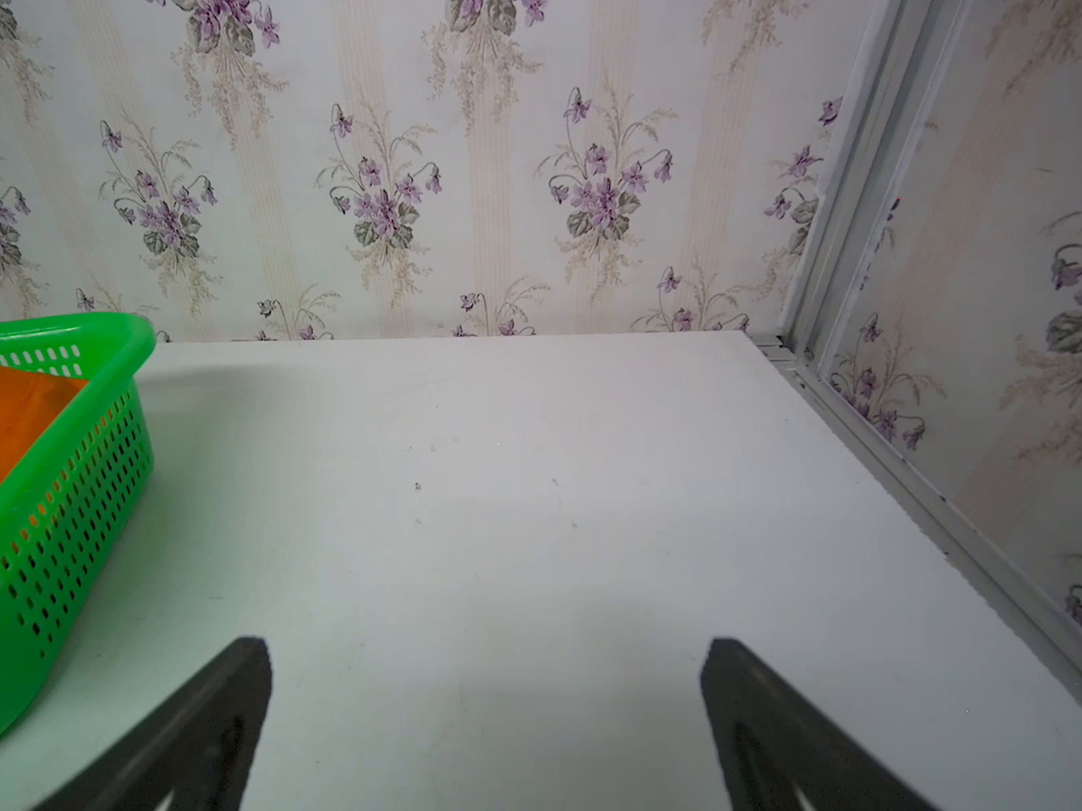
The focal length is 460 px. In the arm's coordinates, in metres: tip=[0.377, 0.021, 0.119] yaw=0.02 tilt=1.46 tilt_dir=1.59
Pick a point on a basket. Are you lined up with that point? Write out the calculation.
Basket: pixel (55, 505)
Where the gripper would land if it went straight down: below the picture
Offset right in the picture ≈ -0.202 m
Offset up in the picture ≈ 0.101 m
Picture right, in the arm's axes = (cos(yaw), sin(yaw)) = (cos(0.02), sin(0.02)) = (1.000, 0.020)
Picture up, in the arm's axes = (-sin(yaw), cos(yaw)) = (-0.020, 1.000)
Move = offset right × picture right + offset up × picture up = -0.202 × (1.000, 0.020) + 0.101 × (-0.020, 1.000) = (-0.204, 0.097) m
Target = tip + move = (0.377, 0.021) + (-0.204, 0.097) = (0.173, 0.118) m
Distance to move = √((-0.204)² + 0.097²) = 0.226 m
Lined up (within 0.02 m)? 0.226 ≥ 0.02, so no
